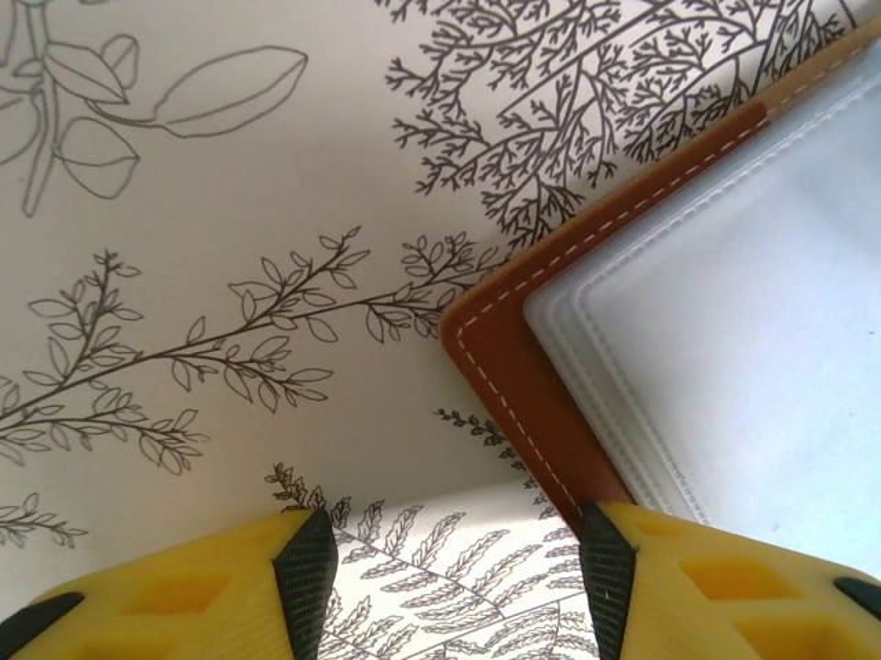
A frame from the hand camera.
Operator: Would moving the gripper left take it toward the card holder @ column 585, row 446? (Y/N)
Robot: N
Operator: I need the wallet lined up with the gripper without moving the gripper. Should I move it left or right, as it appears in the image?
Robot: left
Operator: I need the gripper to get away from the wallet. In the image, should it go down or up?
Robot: down
